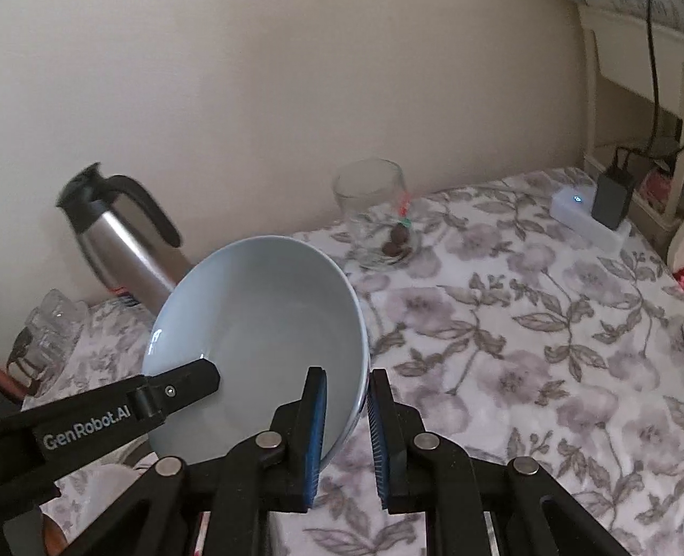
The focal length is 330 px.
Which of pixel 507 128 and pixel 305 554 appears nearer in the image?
pixel 305 554

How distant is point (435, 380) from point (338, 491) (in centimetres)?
13.7

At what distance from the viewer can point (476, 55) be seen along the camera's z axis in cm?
36.1

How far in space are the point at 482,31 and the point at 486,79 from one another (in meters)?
0.077

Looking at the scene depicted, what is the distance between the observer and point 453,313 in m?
0.332

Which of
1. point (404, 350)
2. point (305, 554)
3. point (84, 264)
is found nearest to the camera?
point (305, 554)

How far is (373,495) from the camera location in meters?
0.235

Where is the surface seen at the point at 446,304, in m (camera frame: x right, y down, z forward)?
(0.112, 0.029, 0.341)

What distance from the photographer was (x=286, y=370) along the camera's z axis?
0.150m

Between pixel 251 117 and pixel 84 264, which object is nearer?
pixel 251 117

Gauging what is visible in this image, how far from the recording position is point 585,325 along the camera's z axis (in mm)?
267

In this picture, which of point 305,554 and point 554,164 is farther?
point 554,164

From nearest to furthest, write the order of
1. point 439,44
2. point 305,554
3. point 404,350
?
point 305,554 → point 404,350 → point 439,44

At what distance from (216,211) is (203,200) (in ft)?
0.098

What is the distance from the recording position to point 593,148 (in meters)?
0.413

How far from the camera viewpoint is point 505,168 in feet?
1.581

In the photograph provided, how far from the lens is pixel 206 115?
40.5 cm

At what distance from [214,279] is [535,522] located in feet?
0.526

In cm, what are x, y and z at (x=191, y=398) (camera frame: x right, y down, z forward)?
(-7.1, 5.6, 13.5)

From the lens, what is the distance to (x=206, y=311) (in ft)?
0.526

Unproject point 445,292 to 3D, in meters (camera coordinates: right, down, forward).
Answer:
(0.114, 0.016, 0.347)

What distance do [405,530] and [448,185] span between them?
48.3 centimetres

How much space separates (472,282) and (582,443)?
213 mm
